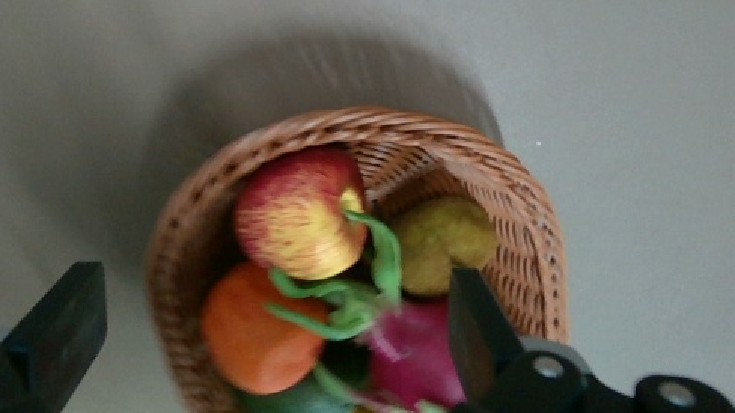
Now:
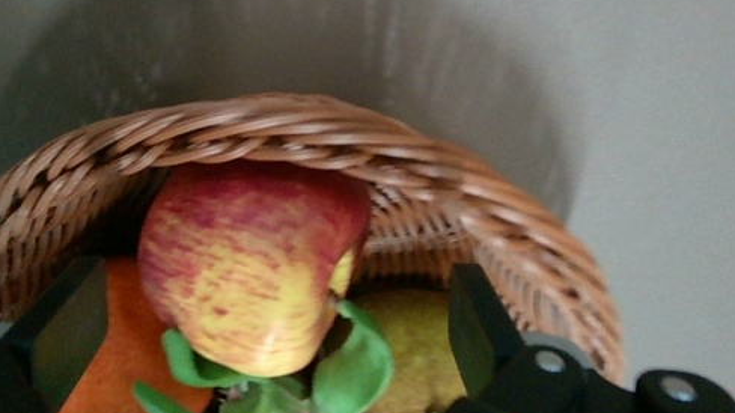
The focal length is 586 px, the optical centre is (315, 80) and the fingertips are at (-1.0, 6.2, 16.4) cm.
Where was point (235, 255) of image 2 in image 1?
[280, 211]
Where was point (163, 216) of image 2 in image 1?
[239, 212]
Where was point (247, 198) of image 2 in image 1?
[275, 181]
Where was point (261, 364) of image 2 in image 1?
[322, 262]
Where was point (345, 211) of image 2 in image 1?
[329, 165]
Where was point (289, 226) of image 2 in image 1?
[301, 184]
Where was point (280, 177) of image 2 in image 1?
[286, 163]
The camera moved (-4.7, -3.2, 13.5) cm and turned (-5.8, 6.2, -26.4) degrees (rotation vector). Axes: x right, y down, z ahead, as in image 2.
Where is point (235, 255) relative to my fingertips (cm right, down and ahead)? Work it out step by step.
Match in image 1: (280, 211)
Lens distortion: small
Corrected for the turn = (280, 211) rotated by (5.8, -6.2, 26.4) degrees = (177, 110)
Shift in y = 110 − 255 = -145 px
Pixels from centre = 110 − 80 = 30 px
Depth = (focal length × move down − pixels from centre × move ahead) / shift = (586 × (-3.2) − 30 × 13.5) / (-145) = (-1875.2 − 405) / (-145) = -2280.2 / (-145) = 15.7 cm
Right of the camera = (x − centre x) × depth / focal length = (235 − 315) × 15.7 / 586 = -2.1 cm
Down from the camera = (y − centre y) × depth / focal length = (255 − 80) × 15.7 / 586 = 4.7 cm
From the fingertips = (right, down, depth) − fingertips = (-2.1, 4.7, 15.7) − (-1.0, 6.2, 16.4) = (-1.1, -1.5, -0.7) cm
Is that point where the fingertips would close? maybe
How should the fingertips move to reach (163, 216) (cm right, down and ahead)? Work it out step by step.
Match in image 1: (239, 212)
Lens distortion: small
Corrected for the turn = (239, 212) rotated by (5.8, -6.2, 26.4) degrees = (139, 93)
Shift in y = 93 − 216 = -123 px
Pixels from centre = 93 − 80 = 13 px
Depth = (focal length × move down − pixels from centre × move ahead) / shift = (586 × (-3.2) − 13 × 13.5) / (-123) = (-1875.2 − 175.5) / (-123) = -2050.7 / (-123) = 16.7 cm
Right of the camera = (x − centre x) × depth / focal length = (163 − 315) × 16.7 / 586 = -4.3 cm
Down from the camera = (y − centre y) × depth / focal length = (216 − 80) × 16.7 / 586 = 3.9 cm
From the fingertips = (right, down, depth) − fingertips = (-4.3, 3.9, 16.7) − (-1.0, 6.2, 16.4) = (-3.3, -2.3, 0.3) cm
Is that point where the fingertips would close? no
